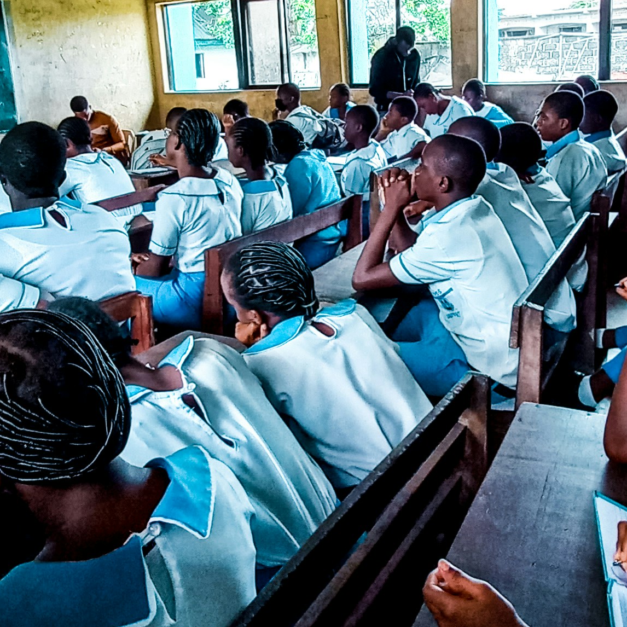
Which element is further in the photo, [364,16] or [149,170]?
[364,16]

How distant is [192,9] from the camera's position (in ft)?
27.0

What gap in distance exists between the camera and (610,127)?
5.34 m

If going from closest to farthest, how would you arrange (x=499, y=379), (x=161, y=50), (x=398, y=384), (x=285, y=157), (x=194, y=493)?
(x=194, y=493), (x=398, y=384), (x=499, y=379), (x=285, y=157), (x=161, y=50)

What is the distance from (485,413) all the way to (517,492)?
0.24 m

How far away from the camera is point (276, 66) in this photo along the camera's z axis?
784cm

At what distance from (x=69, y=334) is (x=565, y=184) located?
3.46 meters

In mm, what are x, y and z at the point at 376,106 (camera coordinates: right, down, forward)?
(665, -2168, 6549)

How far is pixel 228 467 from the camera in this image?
130cm

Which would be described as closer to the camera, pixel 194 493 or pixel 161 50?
pixel 194 493

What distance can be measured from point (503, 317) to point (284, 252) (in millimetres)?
887

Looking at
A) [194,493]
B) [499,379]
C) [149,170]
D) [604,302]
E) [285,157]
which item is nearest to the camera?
[194,493]

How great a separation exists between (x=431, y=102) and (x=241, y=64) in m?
3.22

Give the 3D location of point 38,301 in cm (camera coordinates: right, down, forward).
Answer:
(-84, -6, 212)

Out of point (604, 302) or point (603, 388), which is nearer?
point (603, 388)

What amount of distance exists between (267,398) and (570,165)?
2.94 metres

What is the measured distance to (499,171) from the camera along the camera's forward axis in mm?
2868

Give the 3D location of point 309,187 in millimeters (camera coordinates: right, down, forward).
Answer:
(-12, -764, 3833)

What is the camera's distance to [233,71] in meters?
8.17

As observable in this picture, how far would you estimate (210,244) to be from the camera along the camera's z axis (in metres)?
3.08

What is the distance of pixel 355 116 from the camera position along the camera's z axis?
491 centimetres

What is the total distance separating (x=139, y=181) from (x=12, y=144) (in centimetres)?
243

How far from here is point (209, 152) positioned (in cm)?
327
